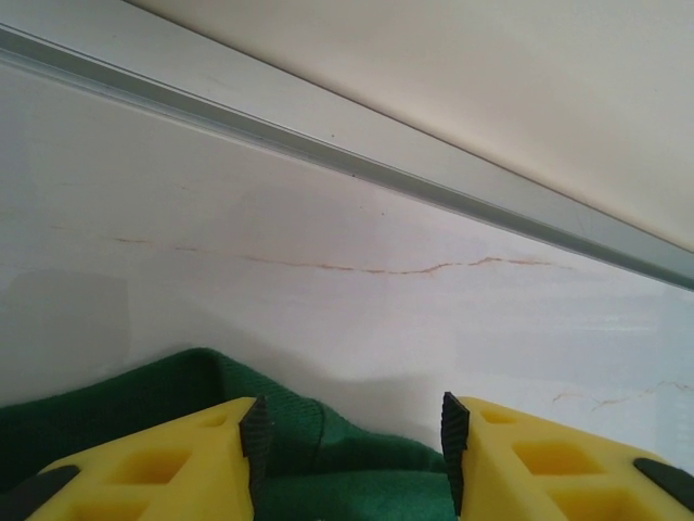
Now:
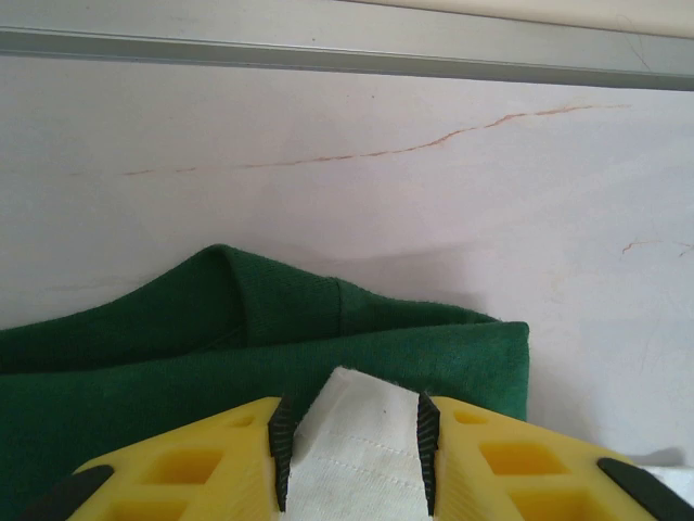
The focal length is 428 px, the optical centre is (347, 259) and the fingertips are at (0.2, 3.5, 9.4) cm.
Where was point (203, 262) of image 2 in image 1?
[187, 364]
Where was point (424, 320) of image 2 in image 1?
[392, 459]
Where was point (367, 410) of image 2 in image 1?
out of view
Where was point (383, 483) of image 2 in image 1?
out of view
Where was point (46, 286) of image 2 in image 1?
out of view
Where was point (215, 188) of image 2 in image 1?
[213, 275]
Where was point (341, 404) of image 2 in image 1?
out of view
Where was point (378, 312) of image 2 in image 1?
[354, 446]
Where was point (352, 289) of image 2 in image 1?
[335, 418]
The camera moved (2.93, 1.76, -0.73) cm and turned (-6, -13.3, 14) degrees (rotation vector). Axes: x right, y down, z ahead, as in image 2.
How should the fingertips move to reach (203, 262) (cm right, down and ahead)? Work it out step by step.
Match in image 1: (187, 364)
Lens distortion: small
Without the rotation = (187, 364) rotated by (6, 13.3, -14) degrees = (317, 335)
Parallax in x = 317 - 203 = 114 px
Pixels from centre = 317 - 347 = -30 px
Depth = (focal length · move right - pixels from centre · move ahead) / parallax = (428 · 2.93 - (-30) · (-0.73)) / 114 = (1254.04 - 21.9) / 114 = 1232.14 / 114 = 10.8 cm
Right of the camera = (x - centre x) · depth / focal length = (203 - 347) · 10.8 / 428 = -3.6 cm
Down from the camera = (y - centre y) · depth / focal length = (262 - 259) · 10.8 / 428 = 0.1 cm
From the fingertips = (right, down, depth) - fingertips = (-3.6, 0.1, 10.8) - (0.2, 3.5, 9.4) = (-3.8, -3.4, 1.4) cm
Between the fingers? no
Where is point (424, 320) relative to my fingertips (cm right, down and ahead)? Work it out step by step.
Match in image 1: (392, 459)
Lens distortion: small
Without the rotation = (392, 459) rotated by (6, 13.3, -14) degrees = (536, 389)
Parallax in x = 536 - 424 = 112 px
Pixels from centre = 536 - 347 = 189 px
Depth = (focal length · move right - pixels from centre · move ahead) / parallax = (428 · 2.93 - 189 · (-0.73)) / 112 = (1254.04 - (-137.97)) / 112 = 1392.01 / 112 = 12.4 cm
Right of the camera = (x - centre x) · depth / focal length = (424 - 347) · 12.4 / 428 = 2.2 cm
Down from the camera = (y - centre y) · depth / focal length = (320 - 259) · 12.4 / 428 = 1.8 cm
From the fingertips = (right, down, depth) - fingertips = (2.2, 1.8, 12.4) - (0.2, 3.5, 9.4) = (2.0, -1.7, 3.0) cm
Between the fingers? no
